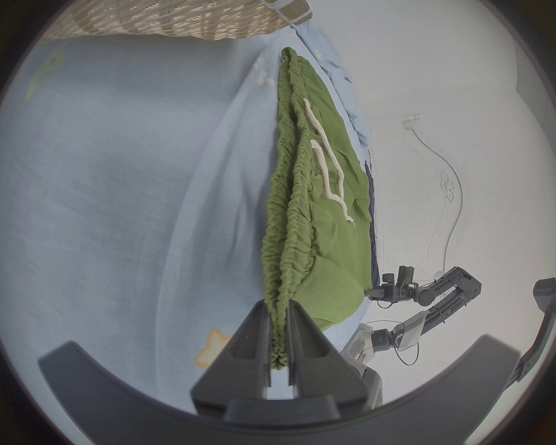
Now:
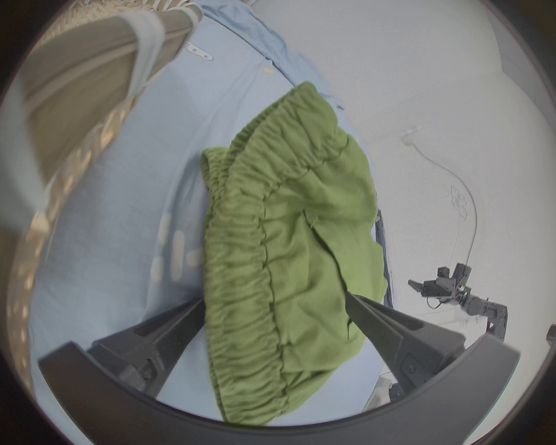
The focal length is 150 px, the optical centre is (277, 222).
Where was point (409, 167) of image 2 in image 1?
[404, 148]
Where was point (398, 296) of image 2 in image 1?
[380, 260]
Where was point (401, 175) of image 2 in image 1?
[396, 153]
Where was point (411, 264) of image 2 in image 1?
[395, 232]
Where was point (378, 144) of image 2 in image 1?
[379, 124]
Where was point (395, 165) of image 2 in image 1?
[392, 144]
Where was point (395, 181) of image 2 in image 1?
[390, 158]
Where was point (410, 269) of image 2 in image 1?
[394, 237]
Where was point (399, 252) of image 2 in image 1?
[386, 220]
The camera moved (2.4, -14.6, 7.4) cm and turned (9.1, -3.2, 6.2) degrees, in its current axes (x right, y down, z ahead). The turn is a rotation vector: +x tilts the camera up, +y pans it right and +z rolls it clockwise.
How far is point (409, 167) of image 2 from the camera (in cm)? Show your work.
Same point in image 1: (404, 148)
Lens distortion: too large to triangulate
Depth by eye ≈ 84.4 cm
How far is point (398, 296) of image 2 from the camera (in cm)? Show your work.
Same point in image 1: (380, 260)
Lens distortion: too large to triangulate
Depth by eye ≈ 70.4 cm
